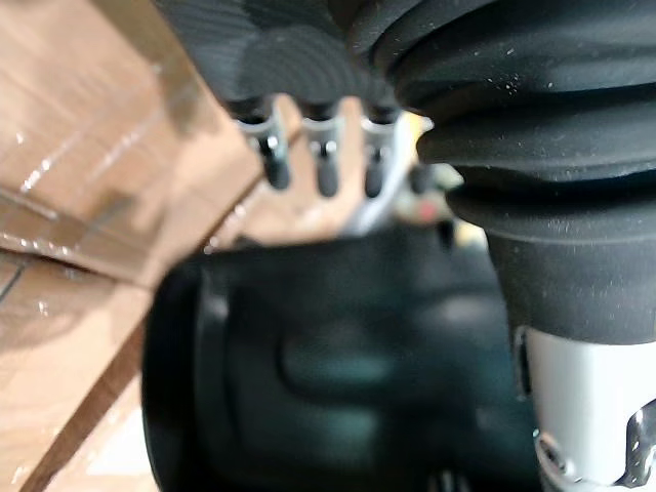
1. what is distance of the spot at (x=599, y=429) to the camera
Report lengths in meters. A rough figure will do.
0.06 m
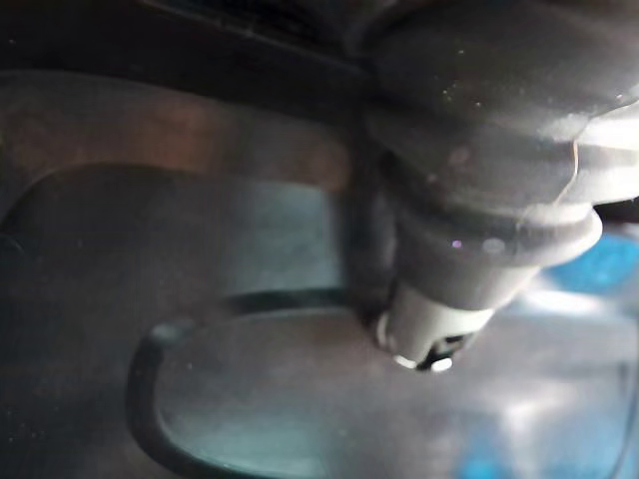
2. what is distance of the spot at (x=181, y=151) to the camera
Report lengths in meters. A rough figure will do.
0.11 m
